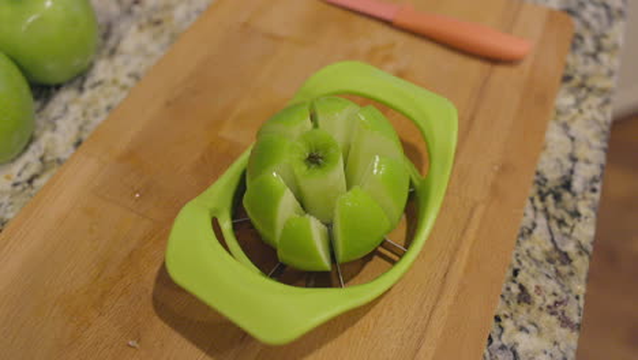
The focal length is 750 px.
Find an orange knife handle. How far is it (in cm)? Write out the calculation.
Pixel: (462, 34)
Opposite edges: (394, 17), (528, 52)
Apparent size = √((528 − 394)² + (52 − 17)²) = 138 px
Actual size ≈ 9.5 cm
Depth = focal length × actual size / apparent size = 750 × 9.5 / 138 = 51.6 cm
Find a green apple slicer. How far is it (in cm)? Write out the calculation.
Pixel: (270, 293)
Opposite edges: (210, 304), (445, 100)
Apparent size = √((445 − 210)² + (304 − 100)²) = 311 px
Actual size ≈ 16.2 cm
Depth = focal length × actual size / apparent size = 750 × 16.2 / 311 = 39.1 cm
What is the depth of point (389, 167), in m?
0.41
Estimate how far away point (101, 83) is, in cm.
52.9
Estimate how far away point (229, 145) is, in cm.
48.1
